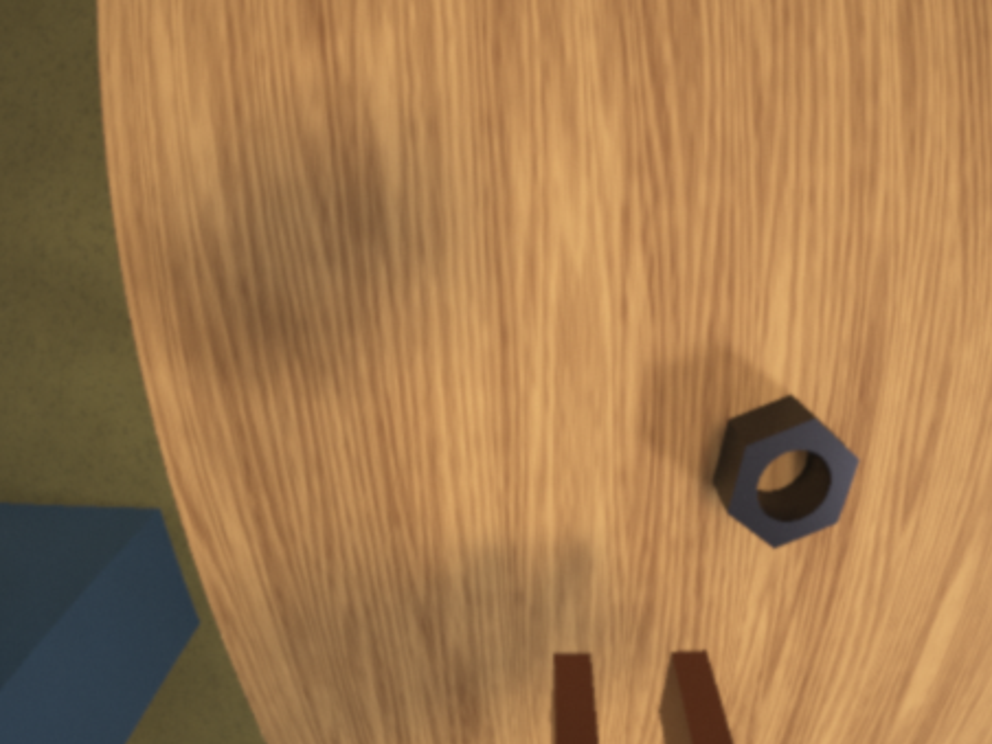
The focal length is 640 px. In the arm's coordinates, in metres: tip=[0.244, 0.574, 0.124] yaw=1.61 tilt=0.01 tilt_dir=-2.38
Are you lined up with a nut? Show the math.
Nut: at (797, 497)
Where the gripper would land: (603, 524)
Gap right in the picture: about 0.053 m
Gap up in the picture: about 0.013 m
Picture right, in the arm's axes = (cos(yaw), sin(yaw)) = (cos(1.61), sin(1.61)) = (-0.039, 0.999)
Picture up, in the arm's axes = (-sin(yaw), cos(yaw)) = (-0.999, -0.039)
Move = gap right * picture right + gap up * picture up = 0.053 * (-0.039, 0.999) + 0.013 * (-0.999, -0.039) = (-0.015, 0.052) m
Target = tip + move = (0.244, 0.574) + (-0.015, 0.052) = (0.229, 0.626) m
Distance to move = sqrt((-0.015)^2 + 0.052^2) = 0.054 m
Lined up (within 0.02 m)? 0.054 >= 0.02, so no
